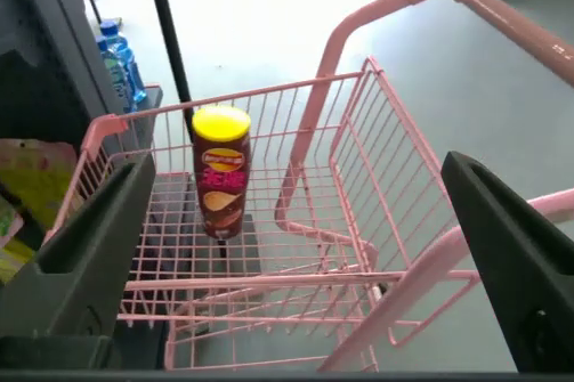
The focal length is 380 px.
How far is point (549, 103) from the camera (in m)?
1.735
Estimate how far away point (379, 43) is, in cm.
207.1
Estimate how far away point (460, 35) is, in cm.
210.2
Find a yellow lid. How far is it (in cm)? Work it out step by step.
Location: (221, 121)
Opposite edges: (193, 124), (249, 124)
Span in pixels = 249 - 193 = 56 px
Real span: about 6.4 cm
Depth = focal length * real span / span in pixels = 380 * 6.4 / 56 = 43.4 cm
